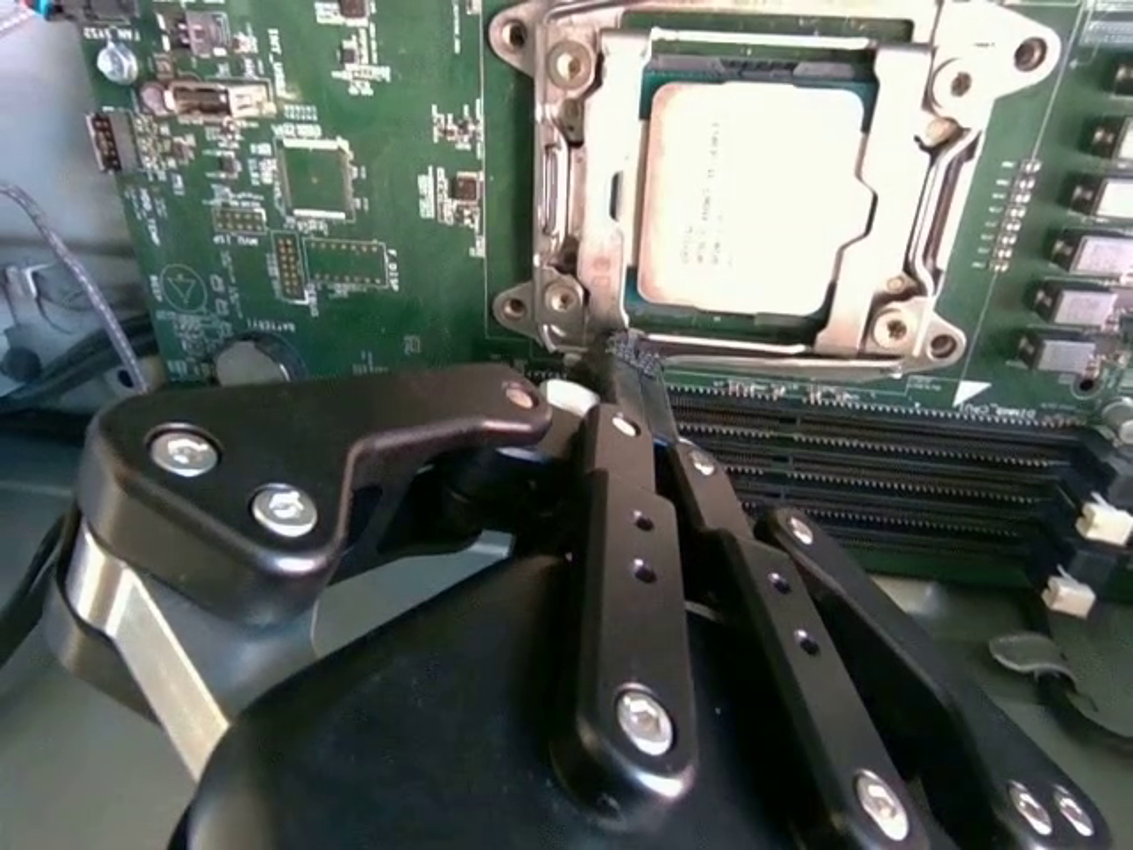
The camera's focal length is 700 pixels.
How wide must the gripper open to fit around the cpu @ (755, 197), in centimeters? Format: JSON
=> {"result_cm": 4.4}
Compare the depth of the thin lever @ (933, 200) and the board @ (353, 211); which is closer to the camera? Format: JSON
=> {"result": "thin lever"}
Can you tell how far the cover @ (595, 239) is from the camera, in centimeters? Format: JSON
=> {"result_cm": 14.4}
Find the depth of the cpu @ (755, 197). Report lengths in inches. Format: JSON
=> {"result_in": 5.3}
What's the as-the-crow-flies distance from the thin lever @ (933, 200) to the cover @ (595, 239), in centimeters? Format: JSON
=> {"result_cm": 6.5}
